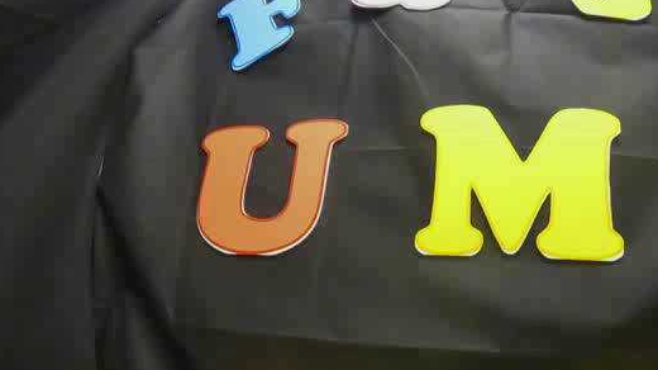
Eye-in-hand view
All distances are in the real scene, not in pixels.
pixel (x=223, y=289) to pixel (x=310, y=122) dist:
37.4 centimetres.
estimated 3D distance, pixel (x=595, y=128) to pixel (x=624, y=319):
37.1 centimetres.
point-to-point distance pixel (x=440, y=151)–pixel (x=575, y=190):
22.9 centimetres.
